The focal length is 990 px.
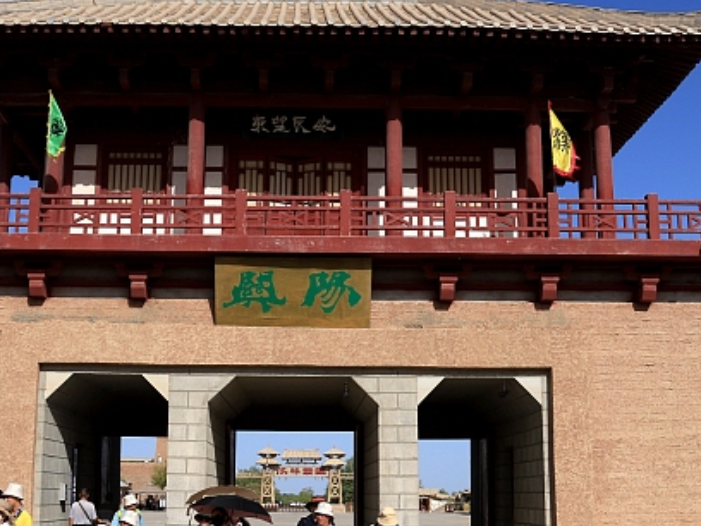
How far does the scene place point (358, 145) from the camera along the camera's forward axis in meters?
21.4

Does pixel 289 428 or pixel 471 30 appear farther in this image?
pixel 289 428

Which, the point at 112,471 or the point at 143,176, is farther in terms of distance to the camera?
the point at 112,471

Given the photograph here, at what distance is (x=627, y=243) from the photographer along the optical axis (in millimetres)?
17567

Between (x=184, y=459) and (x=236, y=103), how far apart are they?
7170 millimetres

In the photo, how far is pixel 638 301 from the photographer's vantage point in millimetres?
17943

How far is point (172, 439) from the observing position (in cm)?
1708

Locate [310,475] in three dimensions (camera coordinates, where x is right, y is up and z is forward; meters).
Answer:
(-2.36, -12.28, 57.05)

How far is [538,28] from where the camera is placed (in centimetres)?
1867

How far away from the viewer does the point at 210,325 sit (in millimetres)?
17436

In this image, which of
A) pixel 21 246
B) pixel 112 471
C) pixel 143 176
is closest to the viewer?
pixel 21 246

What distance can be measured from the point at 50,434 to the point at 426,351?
686cm

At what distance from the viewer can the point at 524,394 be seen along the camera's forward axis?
17.9 meters

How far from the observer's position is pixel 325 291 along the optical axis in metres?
17.4

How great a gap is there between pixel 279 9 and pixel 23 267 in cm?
862

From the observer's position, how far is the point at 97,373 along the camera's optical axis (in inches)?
680

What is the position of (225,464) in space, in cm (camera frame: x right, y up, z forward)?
(-282, -455, 2215)

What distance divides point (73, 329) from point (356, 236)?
5.33 meters

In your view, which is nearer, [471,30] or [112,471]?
[471,30]

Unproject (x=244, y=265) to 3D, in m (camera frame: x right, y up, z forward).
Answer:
(-1.86, -0.05, 17.31)

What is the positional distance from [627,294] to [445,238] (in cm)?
349

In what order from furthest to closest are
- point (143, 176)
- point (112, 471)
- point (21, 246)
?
point (112, 471)
point (143, 176)
point (21, 246)

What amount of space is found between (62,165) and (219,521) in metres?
11.9
